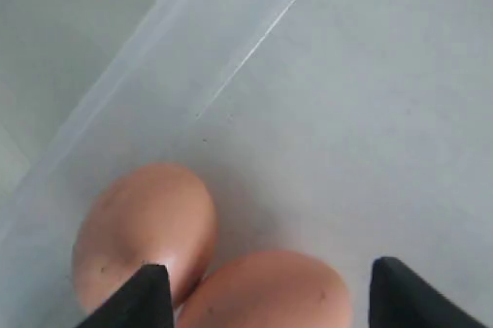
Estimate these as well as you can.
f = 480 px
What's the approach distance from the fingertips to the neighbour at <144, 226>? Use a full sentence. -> The forward offset of the neighbour at <144, 226> from the gripper's fingertips along the approach axis is 22 mm.
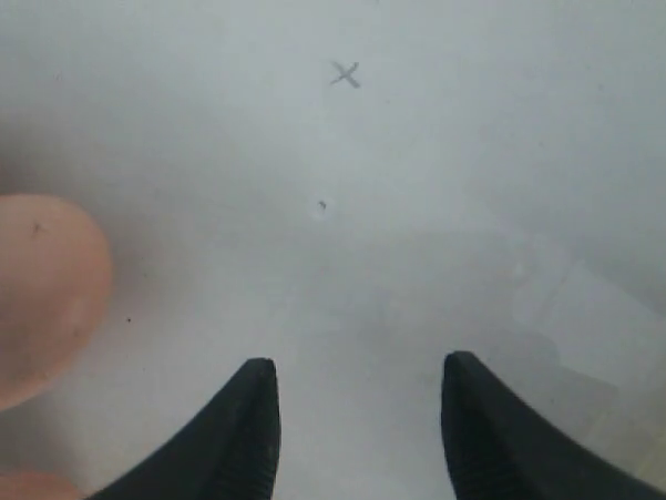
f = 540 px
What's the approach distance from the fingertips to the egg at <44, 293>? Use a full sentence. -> The forward offset of the egg at <44, 293> from the gripper's fingertips along the approach axis is 22 mm.
